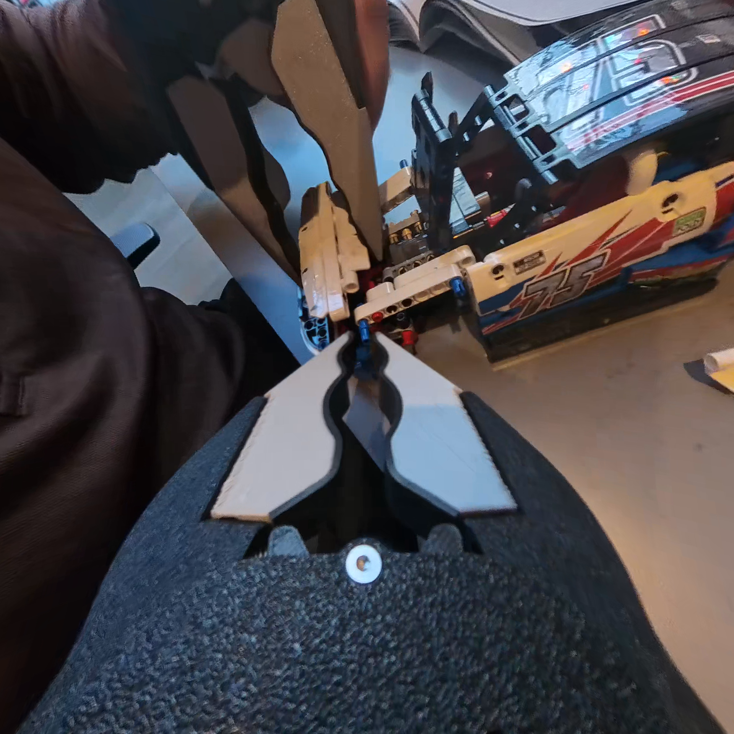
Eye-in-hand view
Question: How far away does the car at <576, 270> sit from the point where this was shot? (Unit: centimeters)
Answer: 13.1

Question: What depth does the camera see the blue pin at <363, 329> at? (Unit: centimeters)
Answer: 14.8

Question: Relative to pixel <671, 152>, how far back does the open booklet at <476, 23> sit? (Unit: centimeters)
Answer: 10.7

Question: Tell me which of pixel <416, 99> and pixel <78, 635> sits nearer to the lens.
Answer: pixel <416, 99>

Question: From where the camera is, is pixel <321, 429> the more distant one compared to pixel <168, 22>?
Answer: No

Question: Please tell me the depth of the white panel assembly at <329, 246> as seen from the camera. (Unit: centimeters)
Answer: 16.3

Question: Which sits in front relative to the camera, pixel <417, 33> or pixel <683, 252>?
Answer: pixel <683, 252>

